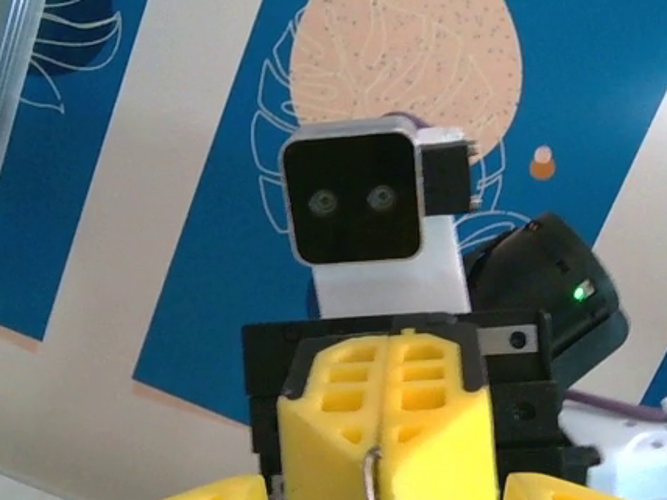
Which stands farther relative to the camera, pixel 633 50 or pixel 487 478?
pixel 633 50

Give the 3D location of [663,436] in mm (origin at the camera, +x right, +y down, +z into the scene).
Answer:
(170, 96, 300)

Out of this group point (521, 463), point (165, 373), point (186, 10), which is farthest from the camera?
point (165, 373)

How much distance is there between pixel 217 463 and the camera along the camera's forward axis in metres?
0.718

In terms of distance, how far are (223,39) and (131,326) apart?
0.330 metres

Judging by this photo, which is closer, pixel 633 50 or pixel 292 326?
pixel 292 326

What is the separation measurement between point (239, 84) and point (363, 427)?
22.55 inches

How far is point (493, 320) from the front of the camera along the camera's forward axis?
0.200 meters

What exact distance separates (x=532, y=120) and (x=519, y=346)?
48.0cm

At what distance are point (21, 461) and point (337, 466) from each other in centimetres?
75.7

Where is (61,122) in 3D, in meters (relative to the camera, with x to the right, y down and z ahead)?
(-0.290, -0.136, 0.682)

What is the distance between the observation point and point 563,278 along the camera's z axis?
261mm

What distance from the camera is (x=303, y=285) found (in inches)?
26.63

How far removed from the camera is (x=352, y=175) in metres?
0.186

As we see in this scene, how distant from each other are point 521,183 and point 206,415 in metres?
0.438

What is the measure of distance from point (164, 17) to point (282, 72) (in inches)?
5.28

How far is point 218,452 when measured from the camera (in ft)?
2.350

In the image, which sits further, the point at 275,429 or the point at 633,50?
the point at 633,50

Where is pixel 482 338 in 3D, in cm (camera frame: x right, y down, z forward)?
(4.9, 2.9, 19.8)

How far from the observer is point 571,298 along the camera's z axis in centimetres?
26.0

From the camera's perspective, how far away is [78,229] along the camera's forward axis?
698 mm

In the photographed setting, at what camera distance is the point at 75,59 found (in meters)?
0.670

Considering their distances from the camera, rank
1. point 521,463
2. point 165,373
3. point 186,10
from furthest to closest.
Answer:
point 165,373, point 186,10, point 521,463
